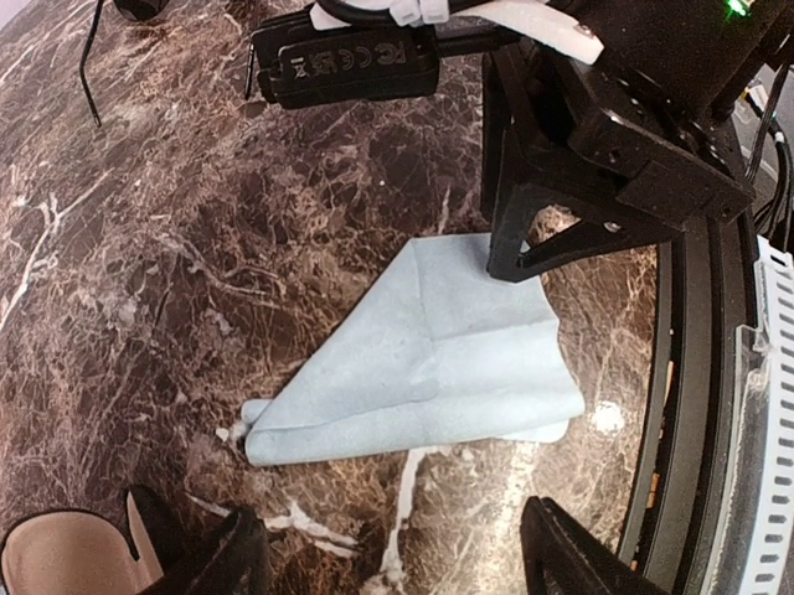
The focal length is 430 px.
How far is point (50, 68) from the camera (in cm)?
25.4
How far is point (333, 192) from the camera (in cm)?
20.3
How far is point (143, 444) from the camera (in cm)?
15.6
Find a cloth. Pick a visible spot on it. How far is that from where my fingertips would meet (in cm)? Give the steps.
Where the fingertips would meet: pixel (396, 524), depth: about 9.2 cm
Cloth: pixel (444, 356), depth: about 17.4 cm
Ahead = object depth - fingertip depth = 17.4 - 9.2 = 8.2 cm
Right of the fingertips: about 2.2 cm
Down from the fingertips: about -3.0 cm
Straight-line distance = sqrt(ahead^2 + right^2 + down^2) = sqrt(8.2^2 + 2.2^2 + (-3.0)^2) = 9.0 cm
